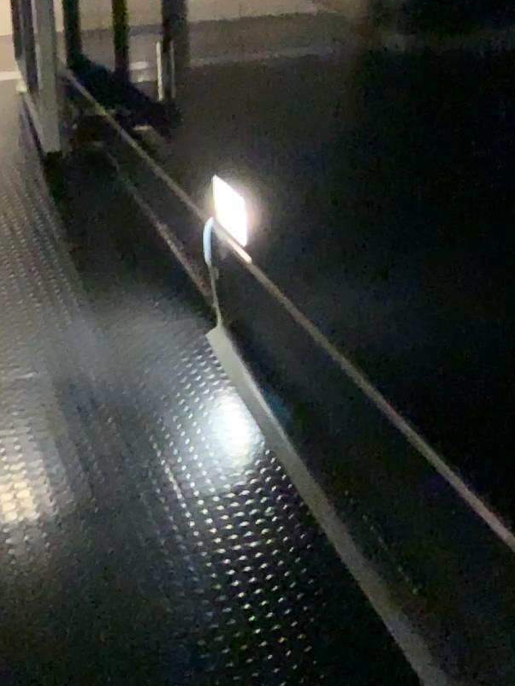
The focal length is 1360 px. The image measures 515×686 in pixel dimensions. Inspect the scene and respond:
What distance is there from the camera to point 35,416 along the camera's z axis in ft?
9.90

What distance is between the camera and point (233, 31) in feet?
14.1

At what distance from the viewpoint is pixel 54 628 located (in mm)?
2358

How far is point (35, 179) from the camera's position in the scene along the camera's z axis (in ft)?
14.9

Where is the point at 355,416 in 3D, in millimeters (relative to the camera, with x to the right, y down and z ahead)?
(194, 144, 2690)

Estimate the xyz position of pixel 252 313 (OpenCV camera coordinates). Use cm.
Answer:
(-1, -7, 329)

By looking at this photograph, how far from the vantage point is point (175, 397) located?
3099 millimetres

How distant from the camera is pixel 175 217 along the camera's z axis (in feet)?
12.5

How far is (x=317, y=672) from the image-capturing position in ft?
7.39

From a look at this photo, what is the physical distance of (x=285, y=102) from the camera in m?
2.71

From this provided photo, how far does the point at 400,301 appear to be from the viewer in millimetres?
2345
